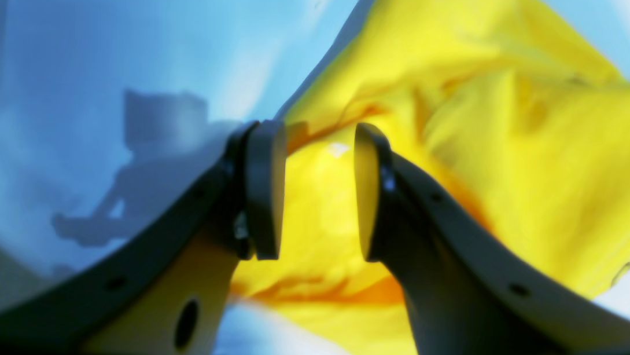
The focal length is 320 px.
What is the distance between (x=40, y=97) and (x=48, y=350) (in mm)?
180

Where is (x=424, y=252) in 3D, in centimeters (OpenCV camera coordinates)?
(2.7, 1.8, 7.7)

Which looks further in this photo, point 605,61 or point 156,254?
point 605,61

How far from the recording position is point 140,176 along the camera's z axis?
18.0 cm

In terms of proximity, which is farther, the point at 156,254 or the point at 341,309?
the point at 341,309

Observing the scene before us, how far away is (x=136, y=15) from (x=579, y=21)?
0.243 meters

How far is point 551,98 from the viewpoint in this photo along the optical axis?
161 mm

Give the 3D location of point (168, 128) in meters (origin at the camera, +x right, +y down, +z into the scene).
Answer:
(-0.081, -0.027, 0.175)

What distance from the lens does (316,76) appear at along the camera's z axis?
0.568 feet

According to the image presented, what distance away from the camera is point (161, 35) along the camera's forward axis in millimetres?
163

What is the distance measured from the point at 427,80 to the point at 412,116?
0.77 inches

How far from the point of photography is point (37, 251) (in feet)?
0.607

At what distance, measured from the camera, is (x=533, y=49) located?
0.165 m

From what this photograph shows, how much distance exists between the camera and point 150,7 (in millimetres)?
159

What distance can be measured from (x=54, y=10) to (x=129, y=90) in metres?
0.050

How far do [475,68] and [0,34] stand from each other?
0.786 feet

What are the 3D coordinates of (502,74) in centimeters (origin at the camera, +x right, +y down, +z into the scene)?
(9.4, -5.1, 15.7)

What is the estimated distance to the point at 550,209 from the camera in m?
0.179

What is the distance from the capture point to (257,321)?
207 millimetres

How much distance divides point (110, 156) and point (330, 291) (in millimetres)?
145

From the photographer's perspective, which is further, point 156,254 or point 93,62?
point 93,62
